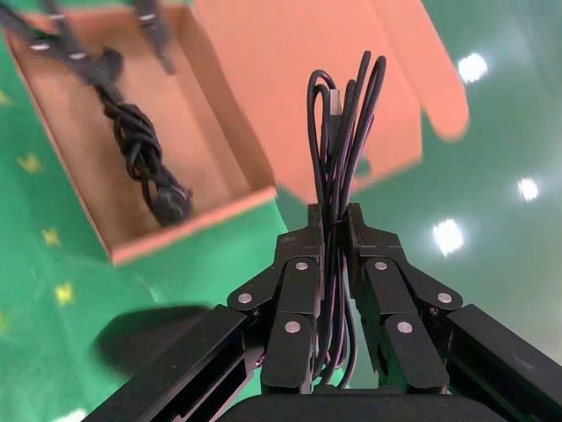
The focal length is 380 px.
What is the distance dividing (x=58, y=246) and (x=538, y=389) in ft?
1.311

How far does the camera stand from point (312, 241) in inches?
5.07

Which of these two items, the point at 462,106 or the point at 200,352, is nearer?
the point at 200,352

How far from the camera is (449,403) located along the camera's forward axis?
6.2 cm

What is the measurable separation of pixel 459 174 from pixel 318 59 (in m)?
0.546

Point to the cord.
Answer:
[342, 124]

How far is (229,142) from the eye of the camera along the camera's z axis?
461 mm

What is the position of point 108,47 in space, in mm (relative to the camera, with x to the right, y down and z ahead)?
(-189, -180, 437)

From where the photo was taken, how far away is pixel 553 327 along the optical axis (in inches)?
32.68

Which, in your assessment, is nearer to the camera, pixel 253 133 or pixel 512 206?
pixel 253 133

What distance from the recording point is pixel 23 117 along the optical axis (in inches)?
15.43

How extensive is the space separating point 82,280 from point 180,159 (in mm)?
156

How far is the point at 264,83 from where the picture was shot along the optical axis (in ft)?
1.363

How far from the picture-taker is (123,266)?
0.390 metres

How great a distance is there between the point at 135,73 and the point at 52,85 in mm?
83

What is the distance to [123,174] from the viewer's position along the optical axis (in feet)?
1.367

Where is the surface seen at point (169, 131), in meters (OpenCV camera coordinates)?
(-0.124, -0.089, 0.440)

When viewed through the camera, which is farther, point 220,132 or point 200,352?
point 220,132
